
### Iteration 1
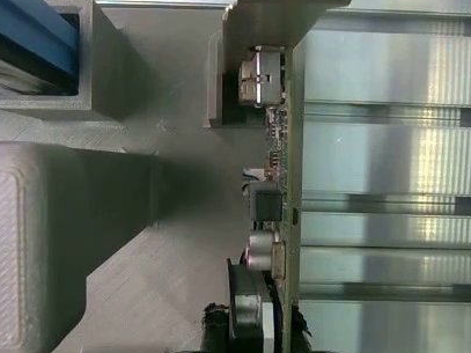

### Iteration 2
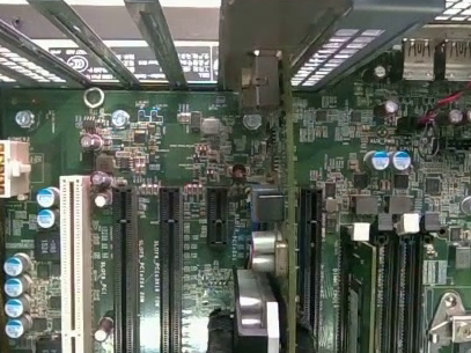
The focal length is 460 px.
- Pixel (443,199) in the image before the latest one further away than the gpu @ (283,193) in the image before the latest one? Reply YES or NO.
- YES
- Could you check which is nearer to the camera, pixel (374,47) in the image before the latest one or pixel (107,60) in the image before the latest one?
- Pixel (107,60) in the image before the latest one
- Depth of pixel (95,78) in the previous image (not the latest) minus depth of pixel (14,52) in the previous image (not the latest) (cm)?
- Approximately 4.2 centimetres
